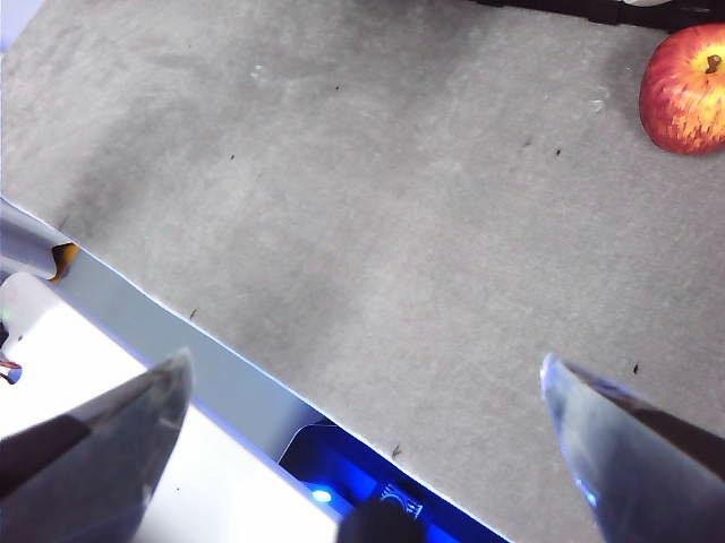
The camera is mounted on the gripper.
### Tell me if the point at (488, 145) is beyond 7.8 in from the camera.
Yes.

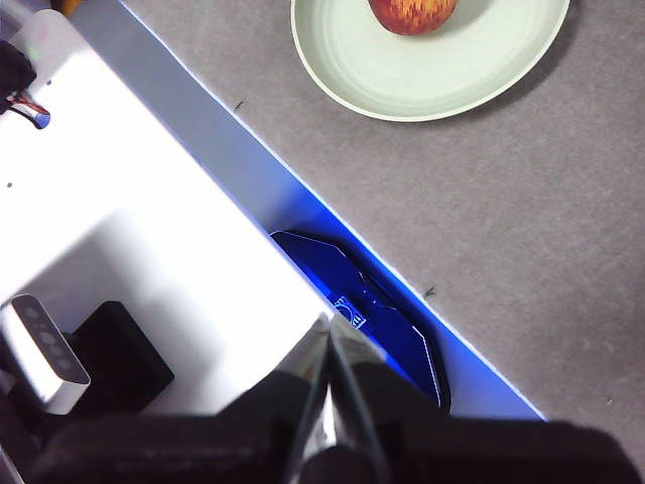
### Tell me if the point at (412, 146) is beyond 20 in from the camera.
No.

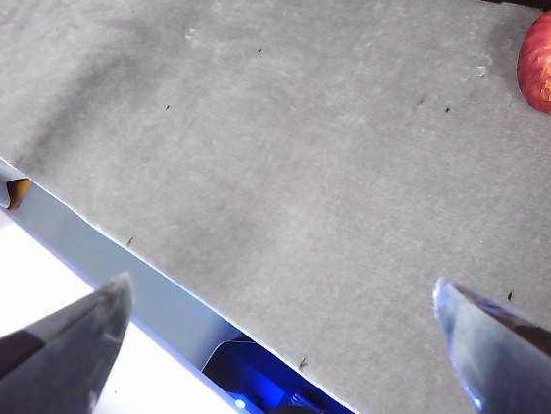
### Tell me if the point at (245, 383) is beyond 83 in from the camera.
No.

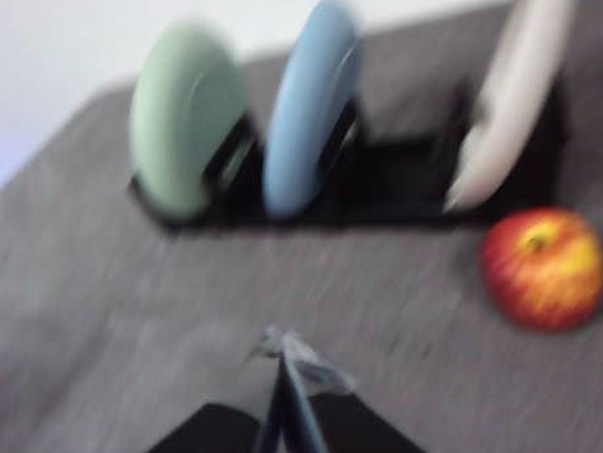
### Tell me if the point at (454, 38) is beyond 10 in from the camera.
Yes.

